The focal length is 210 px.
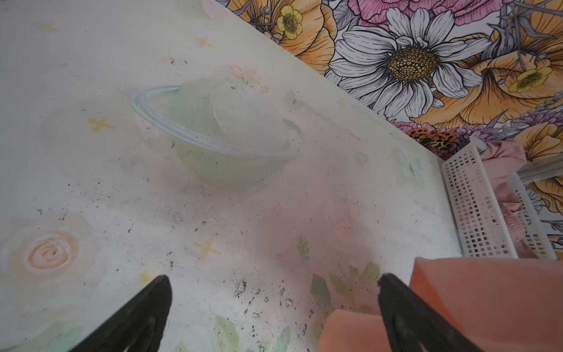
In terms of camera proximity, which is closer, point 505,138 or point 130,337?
point 130,337

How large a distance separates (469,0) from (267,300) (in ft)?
1.888

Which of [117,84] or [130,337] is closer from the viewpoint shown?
[130,337]

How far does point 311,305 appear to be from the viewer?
11.82 inches

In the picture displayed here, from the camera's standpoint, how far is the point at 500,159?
61.7cm

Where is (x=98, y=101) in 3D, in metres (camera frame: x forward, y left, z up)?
(0.250, 0.222, 0.085)

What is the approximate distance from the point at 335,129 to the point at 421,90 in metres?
0.263

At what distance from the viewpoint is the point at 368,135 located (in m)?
0.526

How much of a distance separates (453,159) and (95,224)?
808 millimetres

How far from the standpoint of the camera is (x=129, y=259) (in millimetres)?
218

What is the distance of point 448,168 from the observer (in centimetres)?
64.1

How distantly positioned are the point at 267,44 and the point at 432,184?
0.555 m

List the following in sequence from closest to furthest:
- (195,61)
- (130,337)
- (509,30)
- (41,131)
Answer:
1. (130,337)
2. (41,131)
3. (195,61)
4. (509,30)

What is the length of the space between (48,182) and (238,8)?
17.39 inches

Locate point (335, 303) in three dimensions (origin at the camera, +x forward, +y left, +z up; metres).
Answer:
(0.320, -0.077, -0.172)

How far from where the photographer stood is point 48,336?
0.575ft

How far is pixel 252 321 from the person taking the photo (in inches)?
10.11

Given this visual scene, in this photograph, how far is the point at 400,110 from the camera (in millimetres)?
593

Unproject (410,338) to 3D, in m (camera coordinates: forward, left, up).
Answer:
(0.086, -0.049, -0.058)

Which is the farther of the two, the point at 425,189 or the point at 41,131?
the point at 425,189

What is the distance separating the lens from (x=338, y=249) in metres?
0.357

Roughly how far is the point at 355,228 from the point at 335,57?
0.368 meters

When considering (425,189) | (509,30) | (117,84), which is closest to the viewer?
(117,84)
